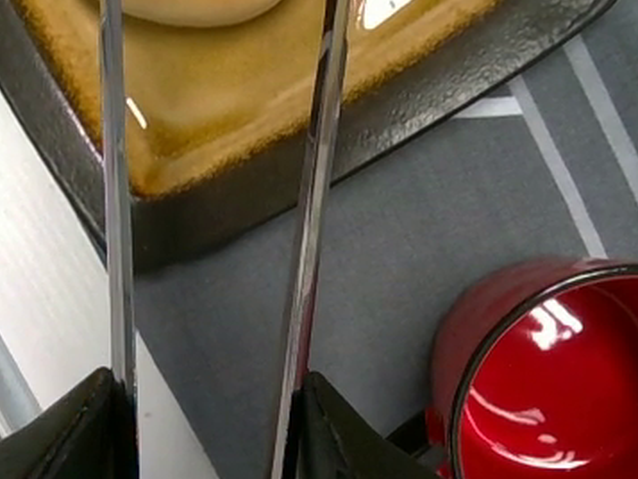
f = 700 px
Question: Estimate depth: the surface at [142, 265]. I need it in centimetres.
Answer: 25.5 cm

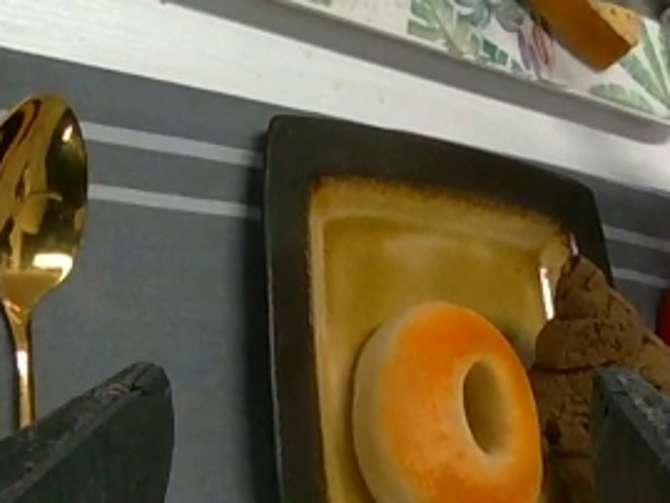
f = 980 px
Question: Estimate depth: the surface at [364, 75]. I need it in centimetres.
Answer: 45.3 cm

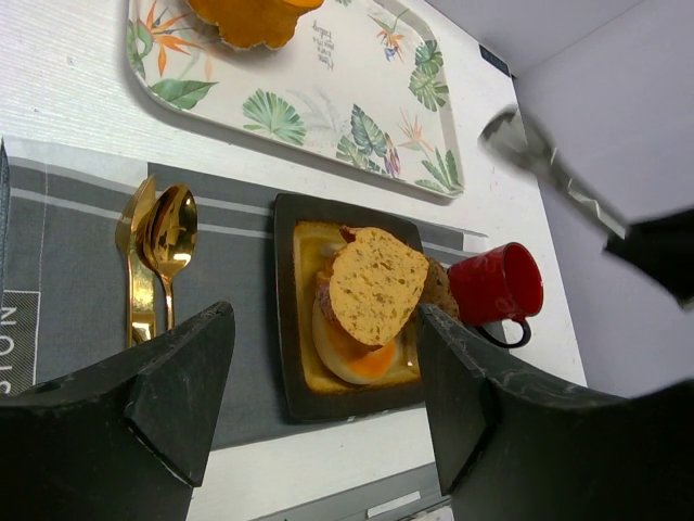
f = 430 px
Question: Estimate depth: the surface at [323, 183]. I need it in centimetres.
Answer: 45.3 cm

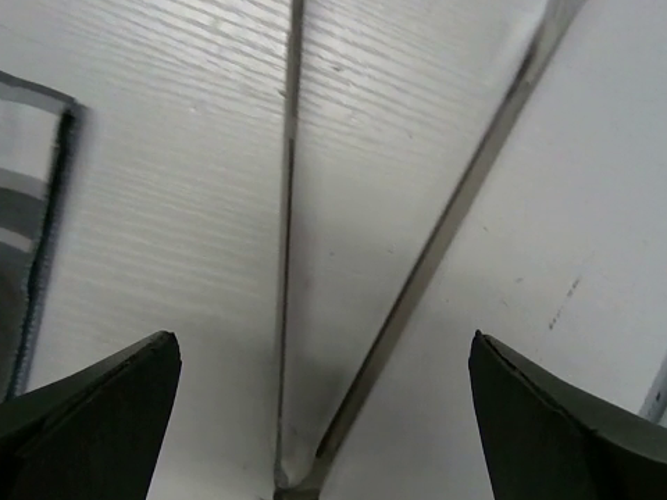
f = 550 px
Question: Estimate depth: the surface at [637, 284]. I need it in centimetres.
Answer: 22.9 cm

